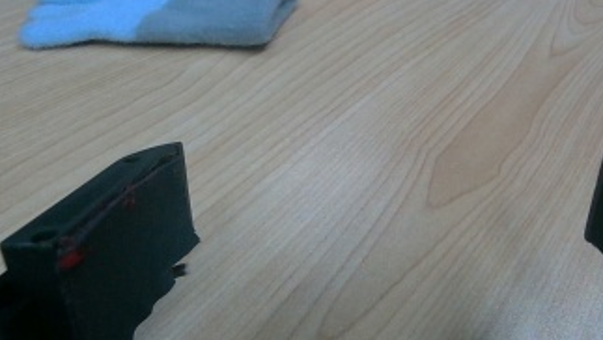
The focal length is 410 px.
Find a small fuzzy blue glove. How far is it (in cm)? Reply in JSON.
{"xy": [152, 6], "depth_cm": 20.8}
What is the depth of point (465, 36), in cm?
22.6
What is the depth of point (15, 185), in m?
0.143
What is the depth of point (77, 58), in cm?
19.5
